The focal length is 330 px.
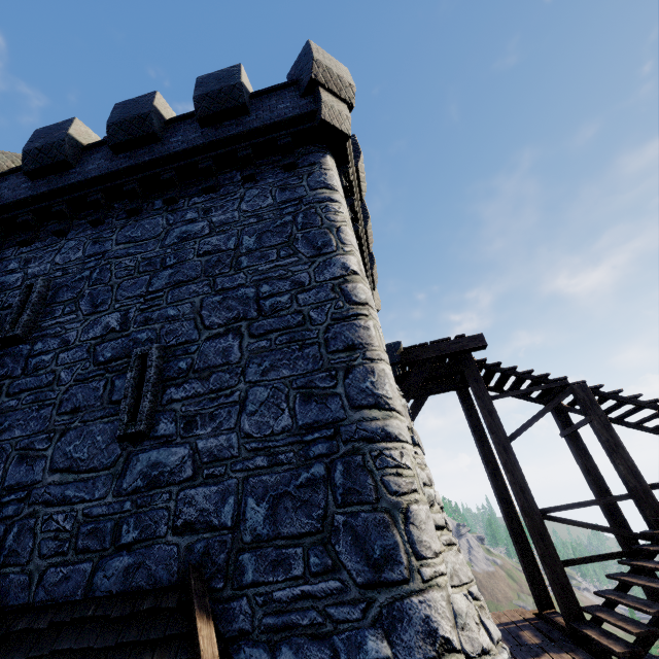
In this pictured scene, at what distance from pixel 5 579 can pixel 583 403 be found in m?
11.2

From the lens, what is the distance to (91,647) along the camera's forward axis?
3.55 metres

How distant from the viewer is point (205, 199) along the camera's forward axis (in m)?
7.85

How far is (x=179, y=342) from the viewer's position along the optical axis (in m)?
5.79

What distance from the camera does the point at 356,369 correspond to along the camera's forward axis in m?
4.85

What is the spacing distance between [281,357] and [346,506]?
2298 mm

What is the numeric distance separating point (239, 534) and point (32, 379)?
5.05 m

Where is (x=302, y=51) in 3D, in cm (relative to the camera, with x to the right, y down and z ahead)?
(-75, -758, 900)

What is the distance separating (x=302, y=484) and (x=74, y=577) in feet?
10.3

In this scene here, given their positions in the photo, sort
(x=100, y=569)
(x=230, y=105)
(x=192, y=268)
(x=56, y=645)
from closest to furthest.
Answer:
(x=56, y=645) < (x=100, y=569) < (x=192, y=268) < (x=230, y=105)

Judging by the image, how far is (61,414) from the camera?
5523 millimetres

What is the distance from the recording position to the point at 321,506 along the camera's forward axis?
13.2 feet

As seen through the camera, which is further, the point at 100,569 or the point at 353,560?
the point at 100,569

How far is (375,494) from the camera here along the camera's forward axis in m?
3.98

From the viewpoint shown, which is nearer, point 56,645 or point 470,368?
point 56,645

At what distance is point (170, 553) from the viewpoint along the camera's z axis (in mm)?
4105

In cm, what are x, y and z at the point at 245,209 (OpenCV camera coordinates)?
(-187, -267, 733)

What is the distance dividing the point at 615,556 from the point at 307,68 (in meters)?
12.9

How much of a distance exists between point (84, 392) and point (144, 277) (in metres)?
2.51

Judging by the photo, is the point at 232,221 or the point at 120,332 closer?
the point at 120,332

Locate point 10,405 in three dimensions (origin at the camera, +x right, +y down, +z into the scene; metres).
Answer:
(-5.66, 1.34, 5.85)

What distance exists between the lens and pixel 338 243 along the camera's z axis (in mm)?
6246

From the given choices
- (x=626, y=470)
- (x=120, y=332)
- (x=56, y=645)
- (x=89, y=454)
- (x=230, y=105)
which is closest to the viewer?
(x=56, y=645)
